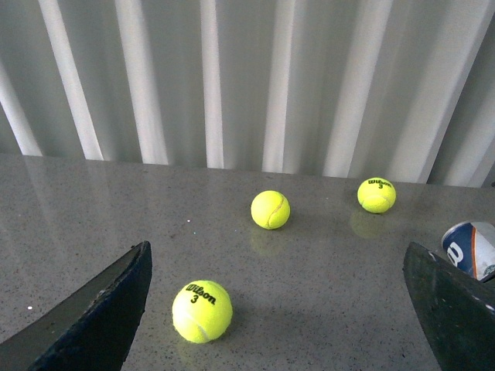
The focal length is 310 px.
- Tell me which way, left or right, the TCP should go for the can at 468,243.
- Right.
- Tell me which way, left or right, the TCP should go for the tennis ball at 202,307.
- Left.
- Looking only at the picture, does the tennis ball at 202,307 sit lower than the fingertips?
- Yes.
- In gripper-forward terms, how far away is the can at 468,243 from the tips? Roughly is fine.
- 26 cm.
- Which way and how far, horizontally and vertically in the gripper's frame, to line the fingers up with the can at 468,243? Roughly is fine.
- Right 30 cm, then down 21 cm.
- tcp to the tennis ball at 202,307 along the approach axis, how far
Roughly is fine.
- 15 cm.
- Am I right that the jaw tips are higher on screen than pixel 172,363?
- Yes.
